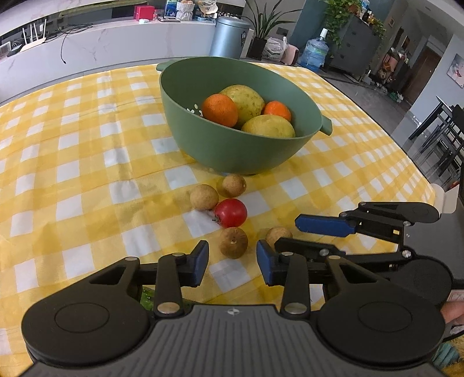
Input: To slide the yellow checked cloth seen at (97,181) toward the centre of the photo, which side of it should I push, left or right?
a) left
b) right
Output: a)
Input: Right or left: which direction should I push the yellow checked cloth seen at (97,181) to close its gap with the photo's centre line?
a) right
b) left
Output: a)
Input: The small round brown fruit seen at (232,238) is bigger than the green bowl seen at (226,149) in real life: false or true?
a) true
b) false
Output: b)
